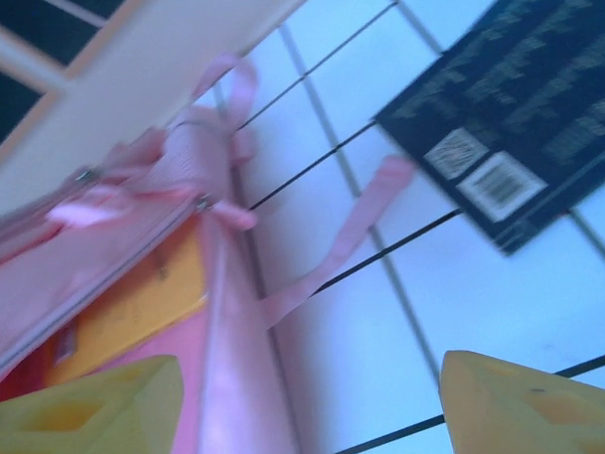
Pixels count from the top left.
> Give me the range from the camera to the loose pink strap located at (348, 242). Use centimetres.
27.3
> does the camera sit more than 80 cm from the surface at (44, 108)
True or false?
False
> Say which is more distant from the camera: the surface at (226, 36) or the surface at (514, 8).
surface at (226, 36)
